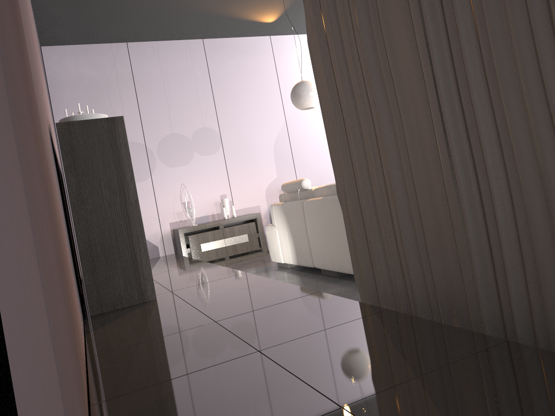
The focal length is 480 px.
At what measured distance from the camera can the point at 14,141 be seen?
0.62 m

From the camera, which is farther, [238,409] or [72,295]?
[72,295]

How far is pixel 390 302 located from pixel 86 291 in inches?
64.6

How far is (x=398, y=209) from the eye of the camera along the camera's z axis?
1.78 meters

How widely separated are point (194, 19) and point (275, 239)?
2868 millimetres

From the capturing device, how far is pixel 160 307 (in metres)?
2.50

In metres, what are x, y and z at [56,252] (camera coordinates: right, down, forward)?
(-0.52, 0.16, 1.14)

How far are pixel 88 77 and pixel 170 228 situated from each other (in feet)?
6.95

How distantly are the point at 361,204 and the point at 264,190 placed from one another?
15.3 feet

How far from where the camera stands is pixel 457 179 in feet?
4.86

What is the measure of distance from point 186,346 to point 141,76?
507 cm

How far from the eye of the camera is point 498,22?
4.20 ft

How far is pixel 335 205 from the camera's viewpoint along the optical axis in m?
3.67

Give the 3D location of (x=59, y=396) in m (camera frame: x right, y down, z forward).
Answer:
(-0.27, 0.27, 0.60)

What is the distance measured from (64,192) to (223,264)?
2.39 meters

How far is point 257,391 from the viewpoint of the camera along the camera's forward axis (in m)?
1.20

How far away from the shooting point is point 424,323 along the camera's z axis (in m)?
1.48

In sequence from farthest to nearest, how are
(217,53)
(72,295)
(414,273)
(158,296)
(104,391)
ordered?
1. (217,53)
2. (158,296)
3. (414,273)
4. (72,295)
5. (104,391)

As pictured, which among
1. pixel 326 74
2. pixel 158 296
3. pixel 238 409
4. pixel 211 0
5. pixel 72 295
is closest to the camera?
pixel 238 409

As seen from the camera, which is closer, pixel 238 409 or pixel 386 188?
pixel 238 409

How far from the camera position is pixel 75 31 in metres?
5.47

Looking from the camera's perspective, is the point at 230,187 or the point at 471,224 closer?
the point at 471,224

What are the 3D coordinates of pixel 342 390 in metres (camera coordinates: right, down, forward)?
(0.15, 0.48, 1.12)
